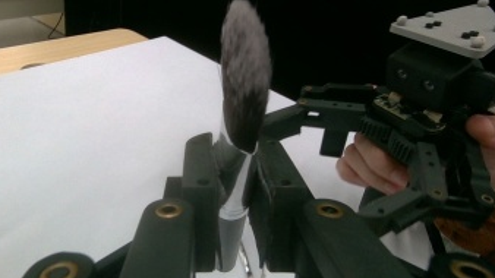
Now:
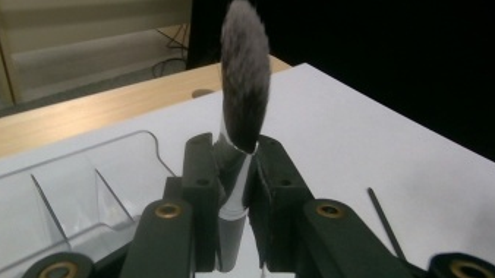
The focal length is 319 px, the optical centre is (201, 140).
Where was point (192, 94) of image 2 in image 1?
[22, 67]
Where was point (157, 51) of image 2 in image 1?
hidden
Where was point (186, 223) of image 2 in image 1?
on the gripper
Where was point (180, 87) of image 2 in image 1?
[6, 61]
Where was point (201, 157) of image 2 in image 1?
on the gripper
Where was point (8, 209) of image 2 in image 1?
out of view
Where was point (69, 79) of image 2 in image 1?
out of view
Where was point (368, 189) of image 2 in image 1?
hidden
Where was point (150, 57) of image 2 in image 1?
hidden
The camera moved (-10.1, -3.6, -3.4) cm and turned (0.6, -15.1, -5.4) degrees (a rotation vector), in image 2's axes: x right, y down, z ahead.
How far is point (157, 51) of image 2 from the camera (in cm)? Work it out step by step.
Same point in image 1: hidden, so can't triangulate
Estimated depth ~ 206.6 cm
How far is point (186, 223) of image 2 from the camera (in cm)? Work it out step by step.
Same point in image 1: it moves with the camera, so can't triangulate
Estimated depth ~ 6.6 cm
